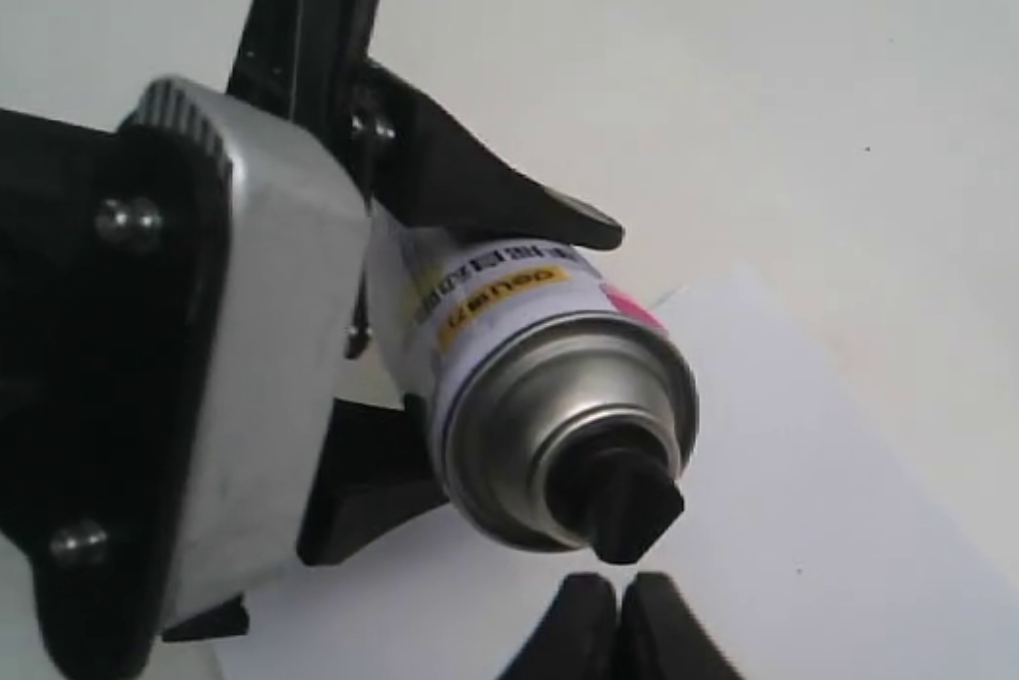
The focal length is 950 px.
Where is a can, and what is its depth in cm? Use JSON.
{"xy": [556, 396], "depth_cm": 16.6}
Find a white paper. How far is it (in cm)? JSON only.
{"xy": [845, 595], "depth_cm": 29.7}
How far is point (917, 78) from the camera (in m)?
0.43
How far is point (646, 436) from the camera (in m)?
0.17
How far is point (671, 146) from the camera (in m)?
0.41
